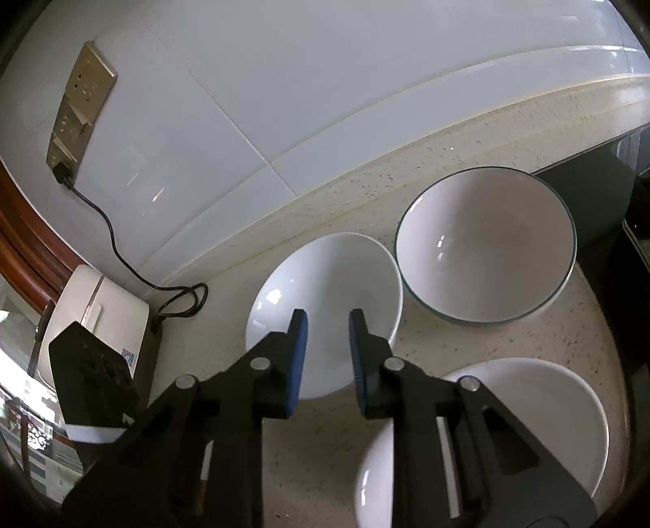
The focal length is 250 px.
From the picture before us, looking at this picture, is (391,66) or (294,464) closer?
(294,464)

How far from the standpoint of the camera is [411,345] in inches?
6.64

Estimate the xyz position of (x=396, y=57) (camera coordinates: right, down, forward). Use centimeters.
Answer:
(7.3, -20.9, 18.8)

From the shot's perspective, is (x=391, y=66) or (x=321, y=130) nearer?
(x=391, y=66)

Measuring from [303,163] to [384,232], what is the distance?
0.126m

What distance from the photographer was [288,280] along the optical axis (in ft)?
0.685

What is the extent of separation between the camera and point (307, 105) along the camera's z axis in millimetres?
231

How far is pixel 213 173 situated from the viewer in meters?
0.284

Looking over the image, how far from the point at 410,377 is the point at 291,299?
15.3 centimetres

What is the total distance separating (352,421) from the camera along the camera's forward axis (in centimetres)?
14.8

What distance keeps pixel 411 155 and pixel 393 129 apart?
3.9 centimetres

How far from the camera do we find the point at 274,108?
231 mm

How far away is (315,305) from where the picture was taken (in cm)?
21.4

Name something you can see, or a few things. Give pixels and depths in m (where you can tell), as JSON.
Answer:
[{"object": "wall socket", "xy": [79, 110]}, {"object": "white tiled wall", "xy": [325, 102], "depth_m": 0.229}, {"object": "white plate", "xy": [540, 406]}, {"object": "plain white bowl", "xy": [325, 284], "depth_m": 0.211}, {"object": "black cable", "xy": [122, 260]}, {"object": "white appliance", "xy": [94, 309]}]

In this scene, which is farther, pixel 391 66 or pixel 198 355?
pixel 198 355

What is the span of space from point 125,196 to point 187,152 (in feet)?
0.509

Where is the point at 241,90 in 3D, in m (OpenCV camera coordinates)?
(-0.091, -0.181, 0.211)

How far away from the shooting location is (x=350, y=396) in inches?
6.35
